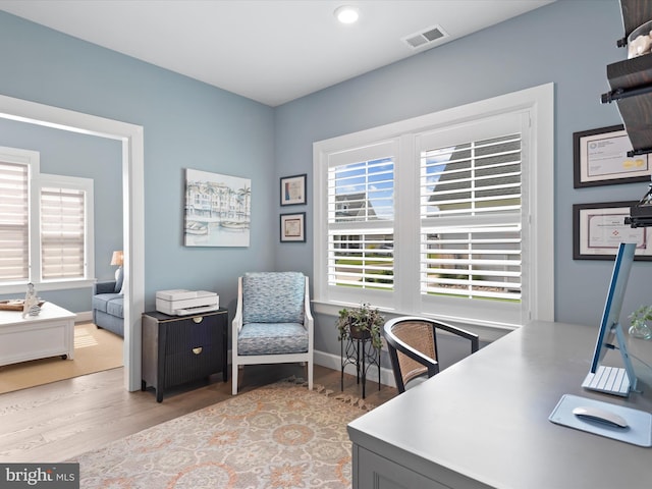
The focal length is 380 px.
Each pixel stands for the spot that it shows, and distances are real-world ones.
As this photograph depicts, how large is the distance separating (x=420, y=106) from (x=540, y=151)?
3.36ft

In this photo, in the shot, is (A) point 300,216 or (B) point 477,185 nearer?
(B) point 477,185

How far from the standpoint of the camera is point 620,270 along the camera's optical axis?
1.06 metres

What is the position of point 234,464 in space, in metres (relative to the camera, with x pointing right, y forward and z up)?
(-0.51, 2.13, -1.23)

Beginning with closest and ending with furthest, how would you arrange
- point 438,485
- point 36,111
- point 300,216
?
point 438,485 < point 36,111 < point 300,216

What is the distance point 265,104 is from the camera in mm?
4238

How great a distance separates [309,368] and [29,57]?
311 cm

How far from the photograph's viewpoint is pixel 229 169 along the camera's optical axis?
12.8ft

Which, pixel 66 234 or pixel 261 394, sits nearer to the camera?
pixel 261 394

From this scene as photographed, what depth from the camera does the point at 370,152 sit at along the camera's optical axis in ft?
11.4

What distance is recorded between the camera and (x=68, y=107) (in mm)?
2855

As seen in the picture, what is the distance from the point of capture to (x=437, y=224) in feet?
9.87

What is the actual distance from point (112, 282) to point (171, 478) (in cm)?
449

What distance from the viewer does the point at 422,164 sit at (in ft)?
10.2

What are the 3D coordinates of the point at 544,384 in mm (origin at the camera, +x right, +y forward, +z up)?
(720, 1250, -461)

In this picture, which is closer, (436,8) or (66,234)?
(436,8)

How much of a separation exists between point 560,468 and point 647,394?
0.62 metres

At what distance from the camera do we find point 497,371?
1.38 meters

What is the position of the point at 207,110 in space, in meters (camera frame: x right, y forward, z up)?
(-1.16, 3.72, 1.31)

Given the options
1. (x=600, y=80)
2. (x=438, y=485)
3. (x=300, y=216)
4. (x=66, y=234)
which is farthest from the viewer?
(x=66, y=234)

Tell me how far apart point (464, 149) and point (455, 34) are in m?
0.84

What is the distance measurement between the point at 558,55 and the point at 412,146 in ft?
3.71

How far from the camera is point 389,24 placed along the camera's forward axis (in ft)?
8.86
